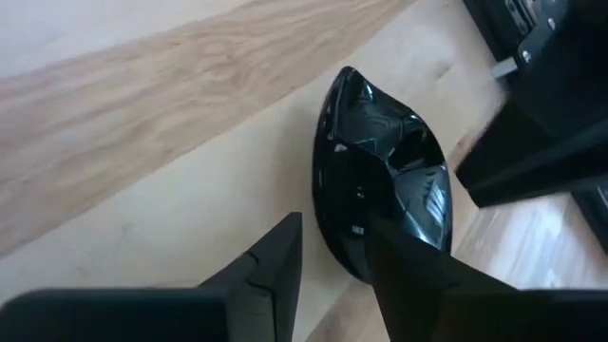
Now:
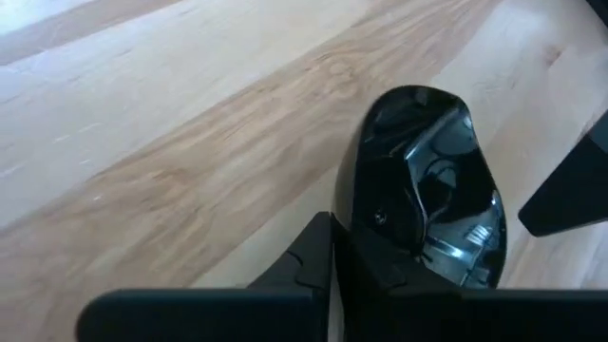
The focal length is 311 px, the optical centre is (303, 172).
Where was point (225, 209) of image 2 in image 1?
[42, 186]
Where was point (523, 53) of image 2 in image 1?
[416, 63]
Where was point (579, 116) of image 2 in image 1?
[461, 126]
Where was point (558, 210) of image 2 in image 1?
moved
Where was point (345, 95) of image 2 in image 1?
[219, 77]
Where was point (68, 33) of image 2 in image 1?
out of view
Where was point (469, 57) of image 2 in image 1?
[363, 58]
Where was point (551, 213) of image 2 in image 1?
moved
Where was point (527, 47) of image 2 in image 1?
[421, 57]
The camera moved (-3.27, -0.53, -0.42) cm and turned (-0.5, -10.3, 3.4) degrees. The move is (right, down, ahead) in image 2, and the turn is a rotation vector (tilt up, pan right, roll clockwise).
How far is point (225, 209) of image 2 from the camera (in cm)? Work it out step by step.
Match in image 1: (42, 186)
Lens distortion: small
Corrected for the turn = (42, 186) rotated by (0.5, 10.3, -3.4) degrees = (127, 194)
Parallax in x = 127 − 225 = -98 px
Pixels from centre = 127 − 303 = -176 px
Depth = (focal length × move right − pixels from centre × move ahead) ÷ parallax = (311 × (-3.27) − (-176) × (-0.42)) ÷ (-98) = (-1016.97 − 73.92) ÷ (-98) = -1090.89 ÷ (-98) = 11.1 cm
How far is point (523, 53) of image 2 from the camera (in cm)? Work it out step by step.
Match in image 1: (416, 63)
Lens distortion: small
Corrected for the turn = (416, 63) rotated by (0.5, 10.3, -3.4) degrees = (477, 42)
Parallax in x = 477 − 523 = -46 px
Pixels from centre = 477 − 303 = 174 px
Depth = (focal length × move right − pixels from centre × move ahead) ÷ parallax = (311 × (-3.27) − 174 × (-0.42)) ÷ (-46) = (-1016.97 − (-73.08)) ÷ (-46) = -943.89 ÷ (-46) = 20.5 cm
